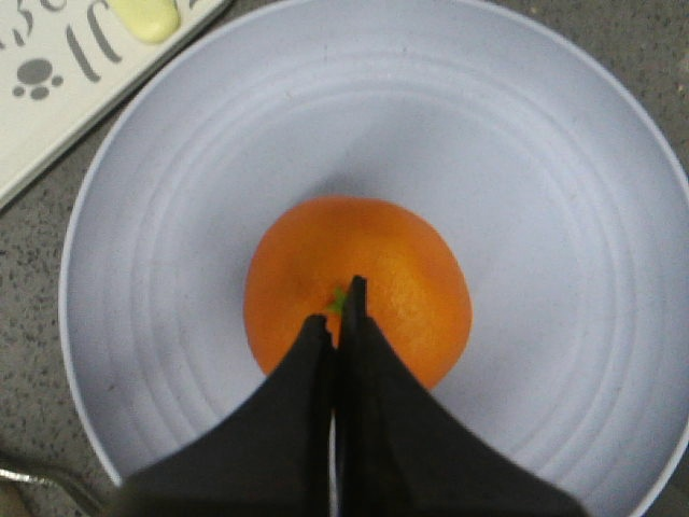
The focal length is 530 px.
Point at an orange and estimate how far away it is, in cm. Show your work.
Pixel: (331, 239)
Edge pixels: (247, 279), (469, 298)
Apparent span = √((469 - 247)² + (298 - 279)²) = 223 px
True span ≈ 7.0 cm
Distance = focal length × true span / apparent span = 530 × 7.0 / 223 = 16.6 cm
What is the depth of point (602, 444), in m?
0.20
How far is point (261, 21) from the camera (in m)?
0.20
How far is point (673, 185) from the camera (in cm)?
18.9
